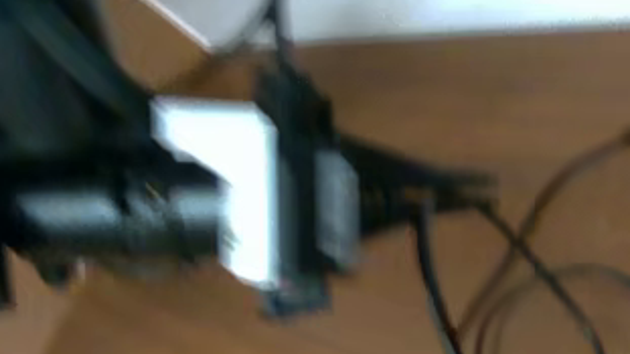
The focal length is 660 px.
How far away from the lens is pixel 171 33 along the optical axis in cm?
113.5

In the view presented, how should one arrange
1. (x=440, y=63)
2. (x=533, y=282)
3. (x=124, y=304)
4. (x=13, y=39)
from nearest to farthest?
(x=13, y=39), (x=533, y=282), (x=440, y=63), (x=124, y=304)

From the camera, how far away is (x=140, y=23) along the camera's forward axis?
110.5 cm

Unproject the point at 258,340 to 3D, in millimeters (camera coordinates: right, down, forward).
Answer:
(-62, 185, 739)

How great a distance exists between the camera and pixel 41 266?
29.2 centimetres

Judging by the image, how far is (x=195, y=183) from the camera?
0.28 metres

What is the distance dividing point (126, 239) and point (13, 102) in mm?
67

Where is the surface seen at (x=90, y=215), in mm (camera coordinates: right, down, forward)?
(-90, 16, 279)

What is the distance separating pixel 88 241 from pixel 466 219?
0.42 m

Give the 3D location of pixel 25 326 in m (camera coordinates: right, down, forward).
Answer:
(-0.429, 0.227, 1.027)

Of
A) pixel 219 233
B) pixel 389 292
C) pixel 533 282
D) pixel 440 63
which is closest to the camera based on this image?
pixel 219 233

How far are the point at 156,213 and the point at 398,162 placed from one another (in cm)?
10.0

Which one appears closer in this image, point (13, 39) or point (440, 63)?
point (13, 39)

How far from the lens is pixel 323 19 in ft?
2.84

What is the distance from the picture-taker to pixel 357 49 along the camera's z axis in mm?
893

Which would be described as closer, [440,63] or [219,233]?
[219,233]

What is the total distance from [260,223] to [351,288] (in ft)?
1.60

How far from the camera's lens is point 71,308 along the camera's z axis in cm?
106.0

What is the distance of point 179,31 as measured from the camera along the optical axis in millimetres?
1133

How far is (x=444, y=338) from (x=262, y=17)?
1.776 feet

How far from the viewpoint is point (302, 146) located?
0.669 ft

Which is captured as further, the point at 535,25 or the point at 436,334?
the point at 535,25

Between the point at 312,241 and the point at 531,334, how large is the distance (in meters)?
0.38
